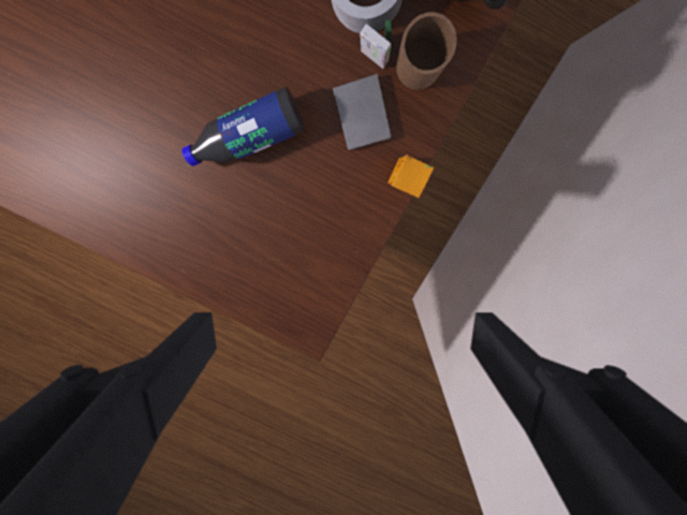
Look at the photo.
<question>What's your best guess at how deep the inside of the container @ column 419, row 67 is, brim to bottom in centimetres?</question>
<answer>7.7 cm.</answer>
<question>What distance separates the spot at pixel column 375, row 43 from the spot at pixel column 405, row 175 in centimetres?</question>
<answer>17.4 cm.</answer>
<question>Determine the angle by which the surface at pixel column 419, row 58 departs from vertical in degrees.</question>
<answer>90 degrees.</answer>
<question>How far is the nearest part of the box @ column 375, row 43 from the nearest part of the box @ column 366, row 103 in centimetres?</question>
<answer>1.3 cm.</answer>
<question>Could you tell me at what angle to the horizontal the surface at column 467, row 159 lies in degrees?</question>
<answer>0 degrees.</answer>
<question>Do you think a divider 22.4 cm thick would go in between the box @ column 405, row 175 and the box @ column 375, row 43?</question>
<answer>No.</answer>
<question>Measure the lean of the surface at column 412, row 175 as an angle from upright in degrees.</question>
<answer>90 degrees.</answer>
